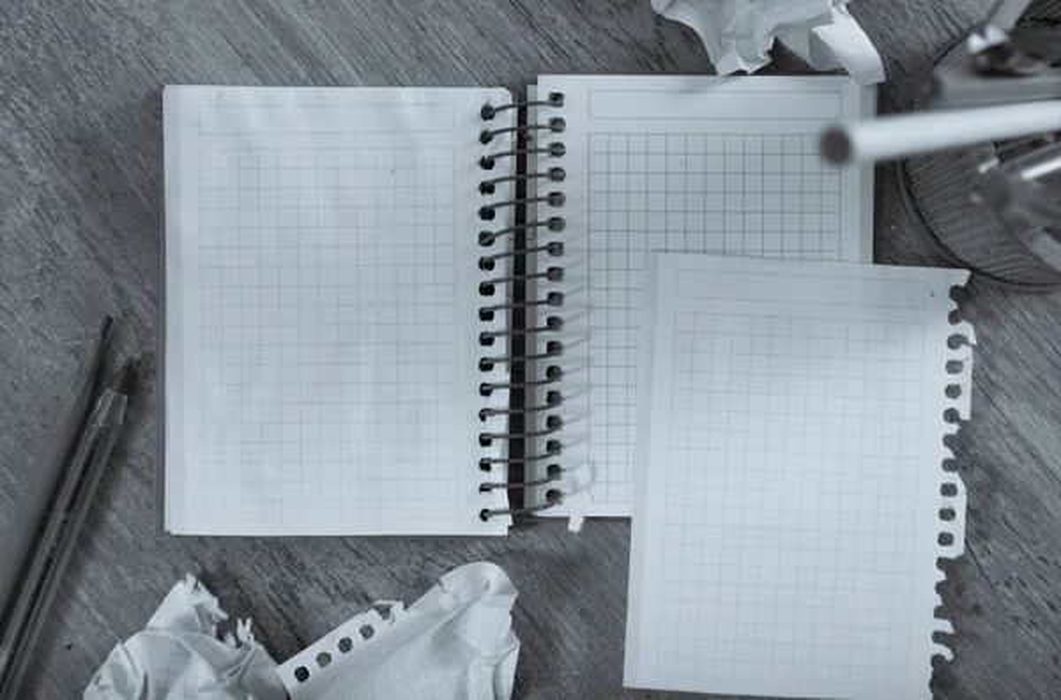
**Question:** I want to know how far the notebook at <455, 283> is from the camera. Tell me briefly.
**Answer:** Maybe 0.508 metres.

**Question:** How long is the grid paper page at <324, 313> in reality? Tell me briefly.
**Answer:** 0.143 metres end to end.

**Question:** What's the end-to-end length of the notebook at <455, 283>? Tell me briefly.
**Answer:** Around 0.244 metres long.

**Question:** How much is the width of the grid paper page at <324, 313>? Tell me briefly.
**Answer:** roughly 0.099 metres

